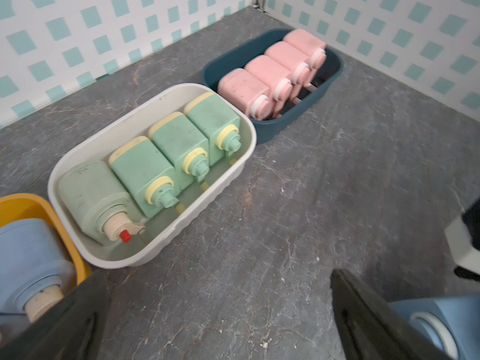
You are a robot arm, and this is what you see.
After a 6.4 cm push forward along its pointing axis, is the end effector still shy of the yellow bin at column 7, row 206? yes
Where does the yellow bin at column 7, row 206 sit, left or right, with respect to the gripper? left
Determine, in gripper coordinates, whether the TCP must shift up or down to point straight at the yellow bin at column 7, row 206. down
